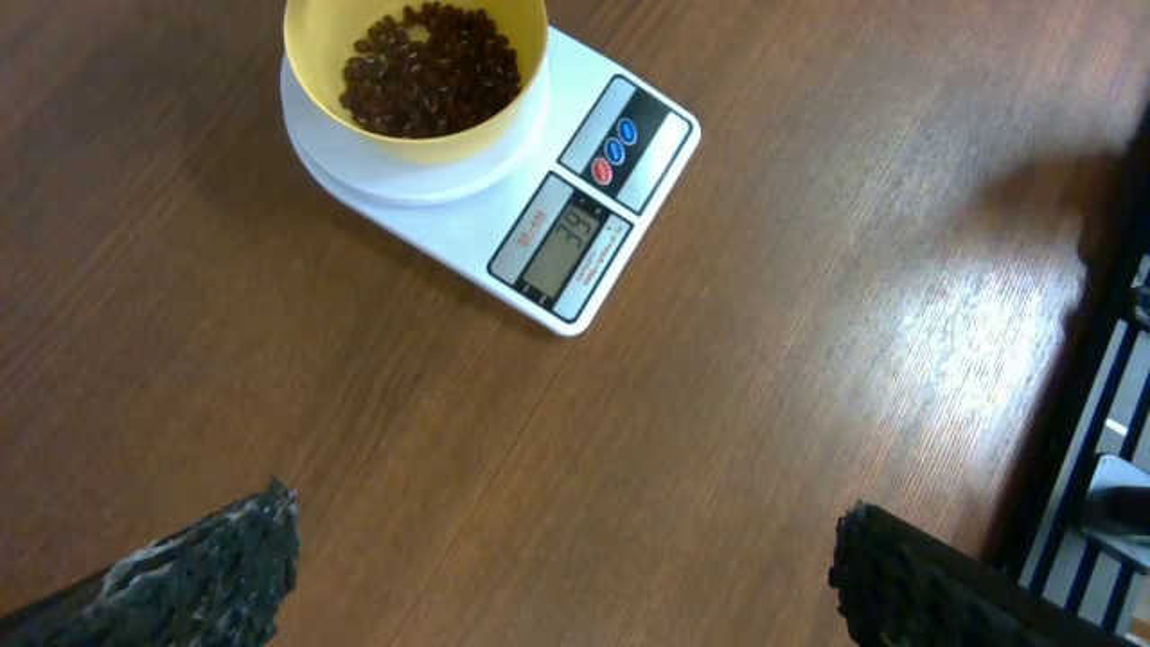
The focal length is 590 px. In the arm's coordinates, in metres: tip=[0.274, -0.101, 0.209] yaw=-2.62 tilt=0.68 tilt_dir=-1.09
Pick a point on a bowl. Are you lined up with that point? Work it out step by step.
Bowl: pixel (333, 35)
Where the gripper would land, going straight down: (559, 477)
Gap right in the picture ≈ -0.118 m
Gap up in the picture ≈ 0.216 m
Picture right, in the arm's axes = (cos(yaw), sin(yaw)) = (cos(-2.62), sin(-2.62)) = (-0.867, -0.498)
Picture up, in the arm's axes = (-sin(yaw), cos(yaw)) = (0.498, -0.867)
Move = gap right × picture right + gap up × picture up = -0.118 × (-0.867, -0.498) + 0.216 × (0.498, -0.867) = (0.210, -0.129) m
Goal = tip + move = (0.274, -0.101) + (0.210, -0.129) = (0.484, -0.230) m
Length of the move = √(0.210² + (-0.129)²) = 0.246 m
Lined up (within 0.02 m)? 0.246 ≥ 0.02, so no
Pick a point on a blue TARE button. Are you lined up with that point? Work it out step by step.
Blue TARE button: pixel (629, 133)
Where the gripper would land, going straight down: (559, 477)
Gap right in the picture ≈ 0.037 m
Gap up in the picture ≈ 0.192 m
Picture right, in the arm's axes = (cos(yaw), sin(yaw)) = (cos(-2.62), sin(-2.62)) = (-0.867, -0.498)
Picture up, in the arm's axes = (-sin(yaw), cos(yaw)) = (0.498, -0.867)
Move = gap right × picture right + gap up × picture up = 0.037 × (-0.867, -0.498) + 0.192 × (0.498, -0.867) = (0.064, -0.185) m
Goal = tip + move = (0.274, -0.101) + (0.064, -0.185) = (0.338, -0.286) m
Length of the move = √(0.064² + (-0.185)²) = 0.196 m
Lined up (within 0.02 m)? 0.196 ≥ 0.02, so no
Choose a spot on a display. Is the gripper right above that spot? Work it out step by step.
Display: pixel (572, 234)
Where the gripper would land, going straight down: (559, 477)
Gap right in the picture ≈ 0.004 m
Gap up in the picture ≈ 0.130 m
Picture right, in the arm's axes = (cos(yaw), sin(yaw)) = (cos(-2.62), sin(-2.62)) = (-0.867, -0.498)
Picture up, in the arm's axes = (-sin(yaw), cos(yaw)) = (0.498, -0.867)
Move = gap right × picture right + gap up × picture up = 0.004 × (-0.867, -0.498) + 0.130 × (0.498, -0.867) = (0.061, -0.115) m
Goal = tip + move = (0.274, -0.101) + (0.061, -0.115) = (0.335, -0.216) m
Length of the move = √(0.061² + (-0.115)²) = 0.130 m
Lined up (within 0.02 m)? 0.130 ≥ 0.02, so no
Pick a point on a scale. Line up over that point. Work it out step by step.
Scale: pixel (529, 214)
Where the gripper would land, going straight down: (559, 477)
Gap right in the picture ≈ -0.019 m
Gap up in the picture ≈ 0.139 m
Picture right, in the arm's axes = (cos(yaw), sin(yaw)) = (cos(-2.62), sin(-2.62)) = (-0.867, -0.498)
Picture up, in the arm's axes = (-sin(yaw), cos(yaw)) = (0.498, -0.867)
Move = gap right × picture right + gap up × picture up = -0.019 × (-0.867, -0.498) + 0.139 × (0.498, -0.867) = (0.086, -0.111) m
Goal = tip + move = (0.274, -0.101) + (0.086, -0.111) = (0.360, -0.212) m
Length of the move = √(0.086² + (-0.111)²) = 0.140 m
Lined up to begin with (within 0.02 m)? 0.140 ≥ 0.02, so no
